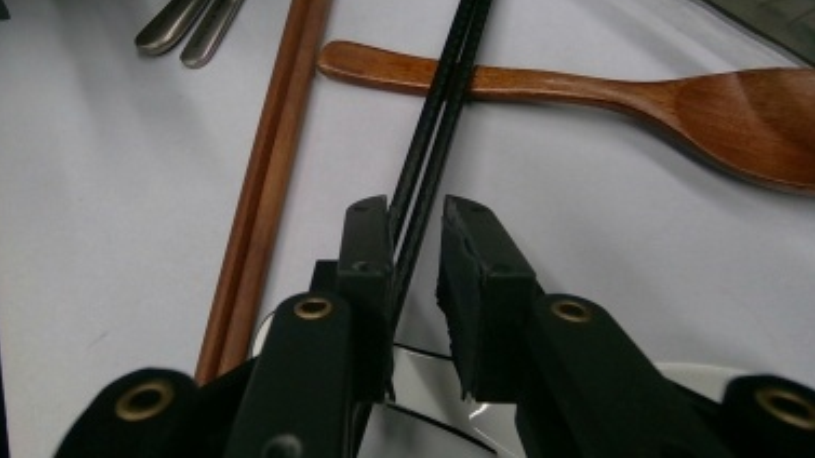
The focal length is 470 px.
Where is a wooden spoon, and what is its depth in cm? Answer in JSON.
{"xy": [744, 115], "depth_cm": 13.5}
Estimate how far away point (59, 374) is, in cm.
13.9
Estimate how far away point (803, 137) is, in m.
0.13
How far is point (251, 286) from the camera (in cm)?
13.5
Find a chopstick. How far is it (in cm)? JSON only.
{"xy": [254, 230], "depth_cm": 14.4}
